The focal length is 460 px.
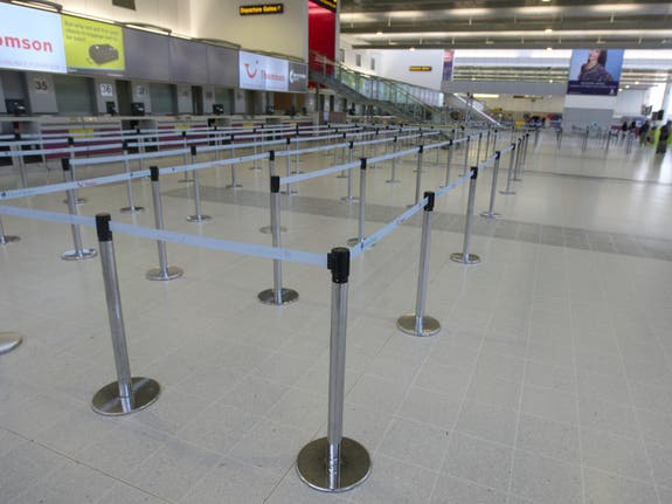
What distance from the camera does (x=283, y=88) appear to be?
16.8 meters

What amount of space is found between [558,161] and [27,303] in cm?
1400

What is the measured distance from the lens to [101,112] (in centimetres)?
1151

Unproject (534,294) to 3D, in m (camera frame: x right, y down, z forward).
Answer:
(1.66, 0.35, 3.81)

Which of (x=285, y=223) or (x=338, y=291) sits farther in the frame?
(x=285, y=223)

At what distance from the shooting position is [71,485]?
181cm

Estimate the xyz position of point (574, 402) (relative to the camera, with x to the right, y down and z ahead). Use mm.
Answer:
(1249, 790, 2379)

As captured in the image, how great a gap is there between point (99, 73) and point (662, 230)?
450 inches

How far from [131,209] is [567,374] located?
220 inches

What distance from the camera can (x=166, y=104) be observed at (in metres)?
13.5

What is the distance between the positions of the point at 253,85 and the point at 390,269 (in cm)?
1285

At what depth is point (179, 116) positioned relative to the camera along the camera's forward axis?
12888 mm

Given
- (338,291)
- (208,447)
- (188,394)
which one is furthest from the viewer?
(188,394)

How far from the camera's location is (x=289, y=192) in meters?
7.56

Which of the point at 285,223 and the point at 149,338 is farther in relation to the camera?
the point at 285,223

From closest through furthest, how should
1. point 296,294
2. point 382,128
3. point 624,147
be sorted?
point 296,294
point 382,128
point 624,147

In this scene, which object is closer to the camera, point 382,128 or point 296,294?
point 296,294

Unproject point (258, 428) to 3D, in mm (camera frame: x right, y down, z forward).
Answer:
(-358, 822, 2147)

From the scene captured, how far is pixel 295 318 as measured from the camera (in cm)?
328

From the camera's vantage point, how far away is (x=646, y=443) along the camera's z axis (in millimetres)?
2098

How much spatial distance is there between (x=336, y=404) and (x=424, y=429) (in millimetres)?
570

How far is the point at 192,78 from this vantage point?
13124 mm

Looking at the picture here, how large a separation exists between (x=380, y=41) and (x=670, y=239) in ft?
89.5
